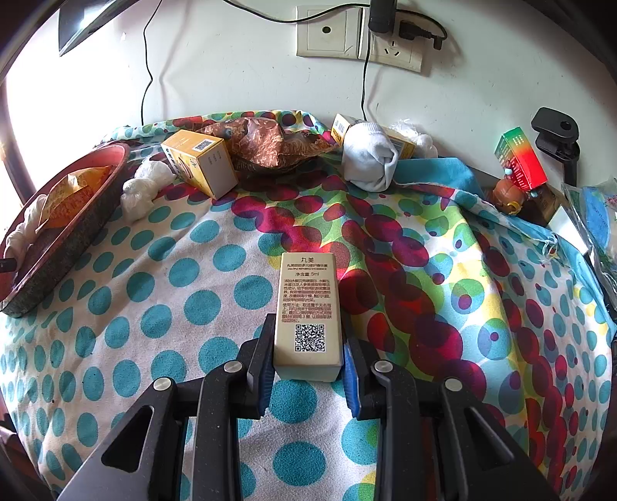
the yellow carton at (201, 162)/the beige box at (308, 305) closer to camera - The beige box.
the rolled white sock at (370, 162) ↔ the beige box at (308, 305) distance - 6.1in.
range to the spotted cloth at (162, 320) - 5.0in.
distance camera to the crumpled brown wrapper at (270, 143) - 7.3in.
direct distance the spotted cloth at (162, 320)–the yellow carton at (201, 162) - 4.9in.
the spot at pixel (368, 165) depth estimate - 8.0in.
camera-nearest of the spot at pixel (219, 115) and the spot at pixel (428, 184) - The spot at pixel (428, 184).
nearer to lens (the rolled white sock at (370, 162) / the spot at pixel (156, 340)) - The spot at pixel (156, 340).
